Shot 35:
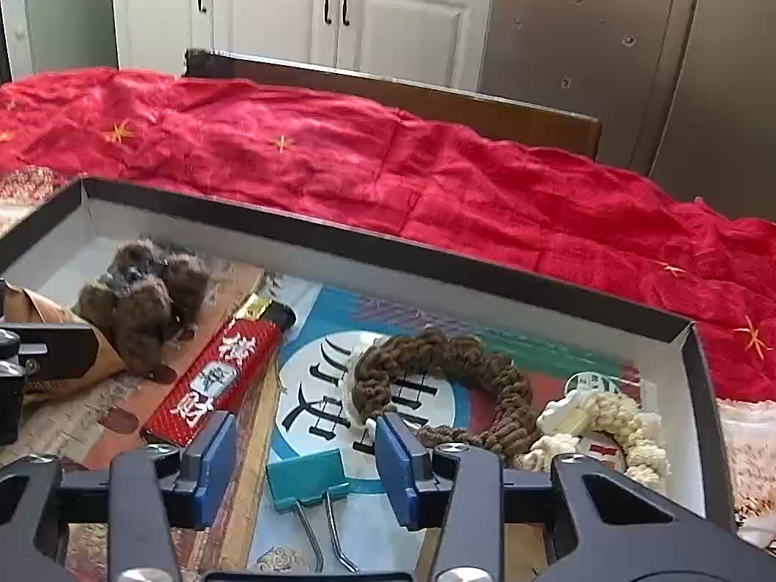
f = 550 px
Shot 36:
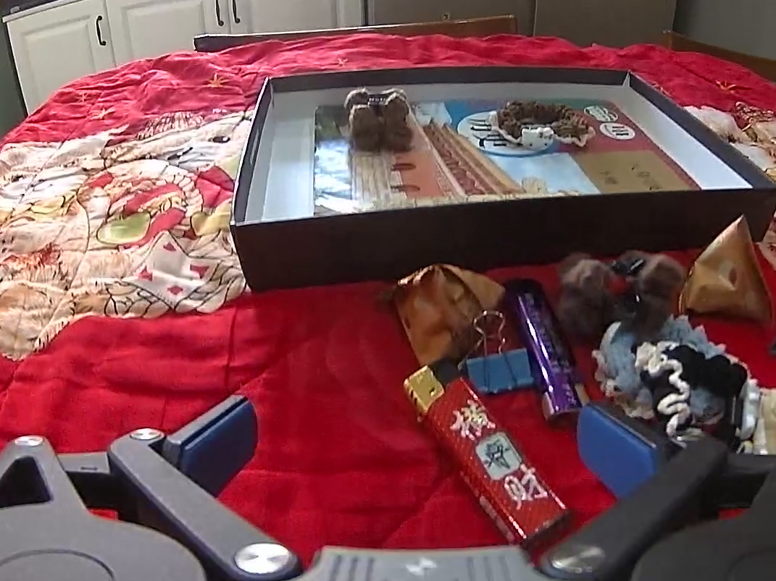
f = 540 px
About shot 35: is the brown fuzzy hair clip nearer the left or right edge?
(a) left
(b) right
a
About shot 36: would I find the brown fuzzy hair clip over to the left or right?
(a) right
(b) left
a
